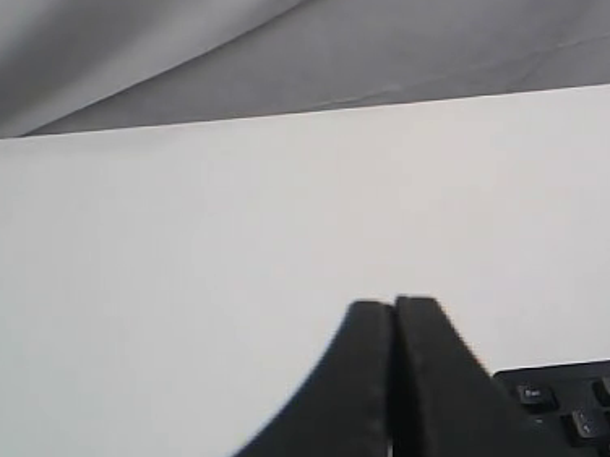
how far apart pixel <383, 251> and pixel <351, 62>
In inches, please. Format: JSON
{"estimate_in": 22.1}
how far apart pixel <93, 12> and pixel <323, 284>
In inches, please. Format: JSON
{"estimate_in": 22.8}
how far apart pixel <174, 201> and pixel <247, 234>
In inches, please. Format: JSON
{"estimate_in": 2.7}
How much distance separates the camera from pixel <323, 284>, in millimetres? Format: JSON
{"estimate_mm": 461}
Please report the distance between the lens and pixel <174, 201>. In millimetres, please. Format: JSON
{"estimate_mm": 547}
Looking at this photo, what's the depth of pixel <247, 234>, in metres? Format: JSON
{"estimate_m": 0.508}
